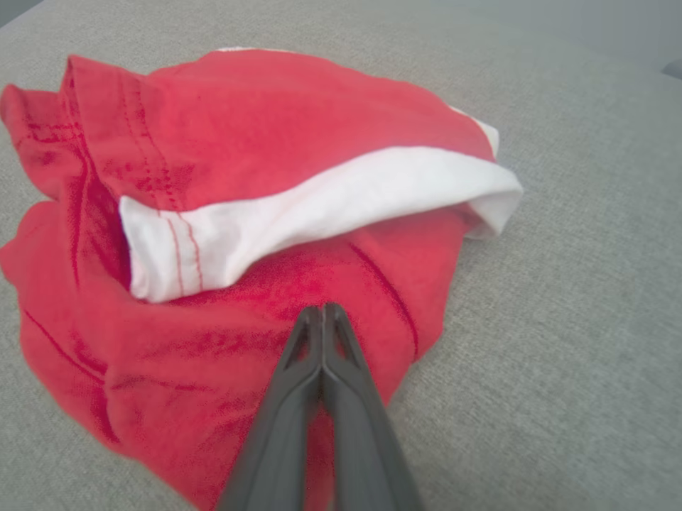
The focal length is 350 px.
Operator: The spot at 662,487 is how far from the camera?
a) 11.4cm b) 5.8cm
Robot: a
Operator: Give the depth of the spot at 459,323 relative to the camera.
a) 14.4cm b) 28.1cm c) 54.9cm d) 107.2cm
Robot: a
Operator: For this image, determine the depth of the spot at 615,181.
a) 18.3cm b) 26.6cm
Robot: a
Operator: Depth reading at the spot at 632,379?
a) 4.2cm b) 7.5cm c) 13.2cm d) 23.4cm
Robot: c
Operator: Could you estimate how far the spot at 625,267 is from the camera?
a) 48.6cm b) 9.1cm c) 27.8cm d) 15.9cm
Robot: d
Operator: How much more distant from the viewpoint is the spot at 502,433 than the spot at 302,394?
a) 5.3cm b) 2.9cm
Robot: a
